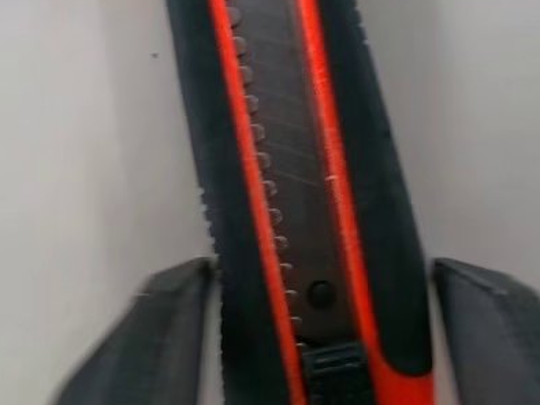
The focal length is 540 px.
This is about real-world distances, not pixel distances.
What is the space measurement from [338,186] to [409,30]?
1.50 inches

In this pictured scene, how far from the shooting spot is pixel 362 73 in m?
0.092

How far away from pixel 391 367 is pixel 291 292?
21 millimetres

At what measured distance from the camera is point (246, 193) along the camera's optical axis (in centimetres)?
9.0

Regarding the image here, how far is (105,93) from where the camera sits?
0.104 m

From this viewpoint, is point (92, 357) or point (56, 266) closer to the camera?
point (92, 357)

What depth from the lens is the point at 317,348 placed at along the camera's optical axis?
90 mm

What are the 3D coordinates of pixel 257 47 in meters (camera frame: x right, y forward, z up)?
(-0.002, 0.093, 0.026)

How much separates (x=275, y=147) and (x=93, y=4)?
4.4 cm

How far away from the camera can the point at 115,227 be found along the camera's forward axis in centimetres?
10.5

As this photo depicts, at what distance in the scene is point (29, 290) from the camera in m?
0.105

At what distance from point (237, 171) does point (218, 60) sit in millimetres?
19

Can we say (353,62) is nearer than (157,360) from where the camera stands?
No

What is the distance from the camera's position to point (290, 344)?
89 millimetres

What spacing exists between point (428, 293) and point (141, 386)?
0.053m

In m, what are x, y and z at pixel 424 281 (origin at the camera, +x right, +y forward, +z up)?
(0.027, 0.093, -0.014)

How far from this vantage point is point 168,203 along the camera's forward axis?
10.4 centimetres

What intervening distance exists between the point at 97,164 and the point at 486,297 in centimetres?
7.2

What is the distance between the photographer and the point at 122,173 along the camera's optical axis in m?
0.104

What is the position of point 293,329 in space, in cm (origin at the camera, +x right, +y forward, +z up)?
(0.4, 9.0, -2.1)

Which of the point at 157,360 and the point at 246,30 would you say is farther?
the point at 246,30
